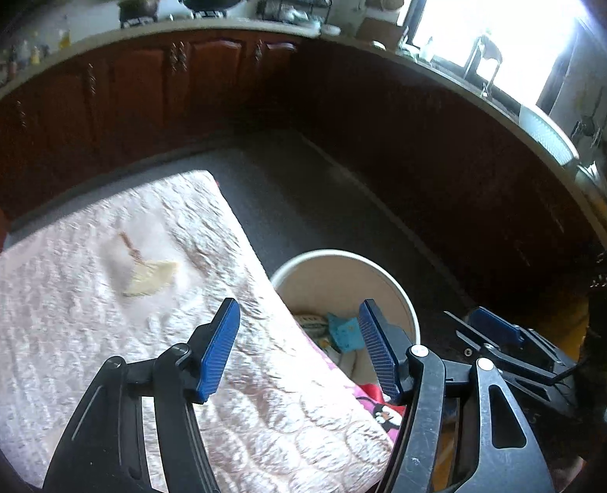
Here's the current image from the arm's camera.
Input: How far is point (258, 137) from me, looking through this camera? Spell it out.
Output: one thousand four hundred thirty-eight millimetres
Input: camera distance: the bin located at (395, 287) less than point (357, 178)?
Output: yes
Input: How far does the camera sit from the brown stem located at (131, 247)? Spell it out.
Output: two hundred thirty-five millimetres
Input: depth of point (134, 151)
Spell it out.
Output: nine hundred forty-six millimetres
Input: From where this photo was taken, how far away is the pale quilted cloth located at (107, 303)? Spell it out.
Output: one hundred eighty-eight millimetres
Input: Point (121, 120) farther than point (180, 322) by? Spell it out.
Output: five hundred seventy-four millimetres
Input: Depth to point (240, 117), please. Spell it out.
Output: one thousand two hundred thirty-one millimetres
